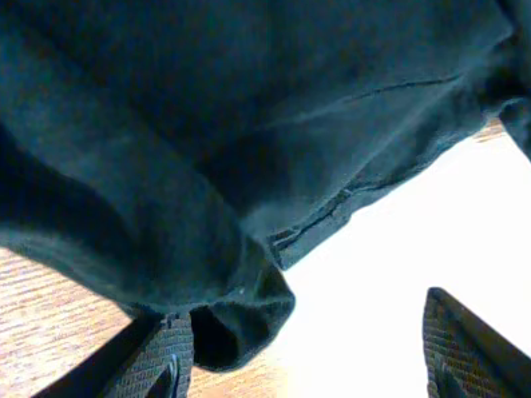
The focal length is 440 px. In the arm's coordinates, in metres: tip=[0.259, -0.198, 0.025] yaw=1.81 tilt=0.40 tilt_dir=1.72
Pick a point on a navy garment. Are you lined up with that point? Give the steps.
Navy garment: at (173, 83)
Where the gripper would land: (255, 216)
Gap right in the image ≈ -0.019 m
Gap up in the image ≈ 0.046 m
Image right, in the arm's axes = (cos(yaw), sin(yaw)) = (cos(1.81), sin(1.81)) = (-0.237, 0.972)
Image up, in the arm's axes = (-sin(yaw), cos(yaw)) = (-0.972, -0.237)
Move = gap right · image right + gap up · image up = -0.019 · (-0.237, 0.972) + 0.046 · (-0.972, -0.237) = (-0.040, -0.029) m
New position = tip + move = (0.259, -0.198) + (-0.040, -0.029) = (0.219, -0.227) m
Length of the move = √((-0.040)² + (-0.029)²) = 0.049 m
Lined up (within 0.02 m)? 0.049 ≥ 0.02, so no
